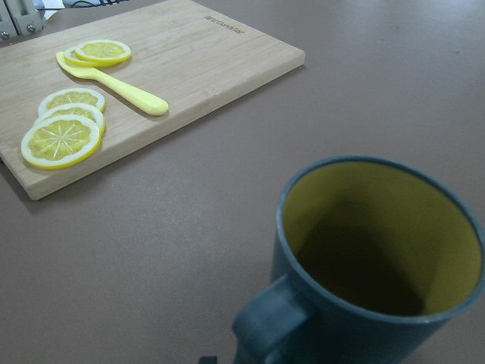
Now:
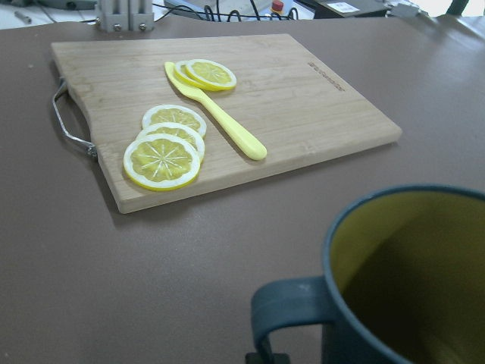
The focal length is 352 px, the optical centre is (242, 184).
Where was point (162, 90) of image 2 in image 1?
[57, 79]
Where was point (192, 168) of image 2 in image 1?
[92, 139]
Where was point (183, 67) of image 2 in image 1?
[73, 52]
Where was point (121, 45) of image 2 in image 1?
[9, 51]
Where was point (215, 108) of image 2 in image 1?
[111, 80]
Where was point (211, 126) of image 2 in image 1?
[110, 98]
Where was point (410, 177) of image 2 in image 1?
[321, 92]
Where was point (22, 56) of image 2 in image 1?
out of view
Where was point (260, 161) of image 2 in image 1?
[164, 116]
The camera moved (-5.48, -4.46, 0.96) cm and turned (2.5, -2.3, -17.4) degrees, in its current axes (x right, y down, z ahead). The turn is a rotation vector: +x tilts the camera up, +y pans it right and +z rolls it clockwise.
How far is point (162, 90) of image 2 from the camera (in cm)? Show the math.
Same point in image 1: (57, 79)
Lens distortion: small
With the camera's turn undone = (57, 79) rotated by (-2.5, 2.3, 17.4) degrees = (113, 50)
Disparity in x = 113 − 162 = -49 px
Pixels from centre = 113 − 242 = -129 px
Depth = (focal length × move right − pixels from centre × move ahead) / disparity = (352 × (-5.48) − (-129) × 0.96) / (-49) = (-1928.96 − (-123.84)) / (-49) = -1805.12 / (-49) = 36.8 cm
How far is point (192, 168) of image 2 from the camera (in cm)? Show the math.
Same point in image 1: (92, 139)
Lens distortion: small
With the camera's turn undone = (92, 139) rotated by (-2.5, 2.3, 17.4) degrees = (127, 115)
Disparity in x = 127 − 192 = -65 px
Pixels from centre = 127 − 242 = -115 px
Depth = (focal length × move right − pixels from centre × move ahead) / disparity = (352 × (-5.48) − (-115) × 0.96) / (-65) = (-1928.96 − (-110.4)) / (-65) = -1818.56 / (-65) = 28.0 cm
